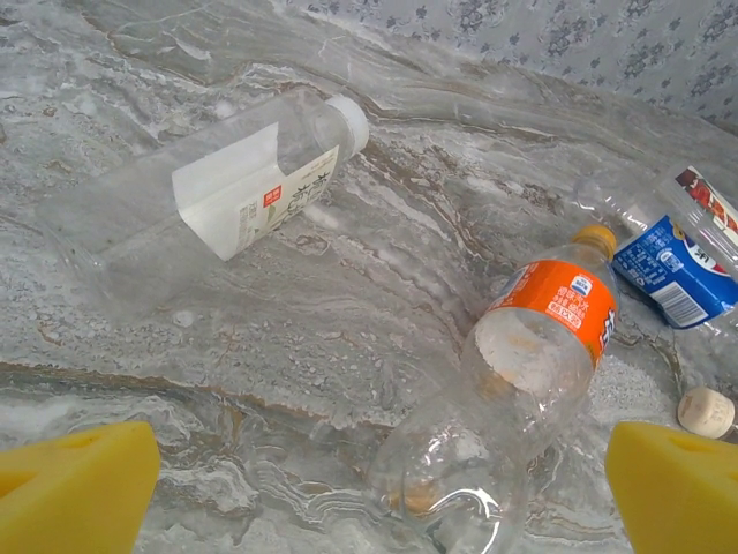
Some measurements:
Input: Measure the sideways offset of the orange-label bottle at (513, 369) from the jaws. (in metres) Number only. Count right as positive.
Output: 0.067
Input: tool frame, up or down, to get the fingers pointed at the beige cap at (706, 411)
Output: down
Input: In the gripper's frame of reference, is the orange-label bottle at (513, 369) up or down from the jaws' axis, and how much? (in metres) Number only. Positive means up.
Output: -0.067
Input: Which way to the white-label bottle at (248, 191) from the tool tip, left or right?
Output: left
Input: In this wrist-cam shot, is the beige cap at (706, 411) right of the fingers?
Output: Yes
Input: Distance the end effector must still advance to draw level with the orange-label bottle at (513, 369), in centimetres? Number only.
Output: 11.5
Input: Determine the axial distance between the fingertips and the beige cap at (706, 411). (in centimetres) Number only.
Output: 16.6
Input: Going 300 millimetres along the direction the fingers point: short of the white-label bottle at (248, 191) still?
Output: No
